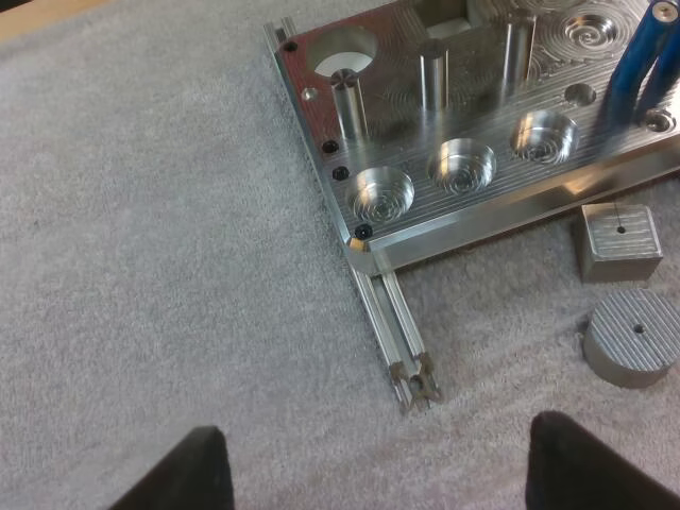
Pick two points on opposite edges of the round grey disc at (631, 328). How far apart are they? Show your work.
Physical size: about 5.4 cm
Edges: (631, 290), (631, 387)
Size in pixels = 387 - 290 = 97 px
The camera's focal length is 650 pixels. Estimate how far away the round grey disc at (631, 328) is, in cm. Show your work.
Depth = focal length * physical size / size in pixels = 650 * 5.4 / 97 = 36.2 cm
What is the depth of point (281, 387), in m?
0.396
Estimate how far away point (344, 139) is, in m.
0.408
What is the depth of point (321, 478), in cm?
36.7
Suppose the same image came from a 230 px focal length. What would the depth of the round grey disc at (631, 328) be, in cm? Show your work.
Depth = focal length * physical size / size in pixels = 230 * 5.4 / 97 = 12.8 cm
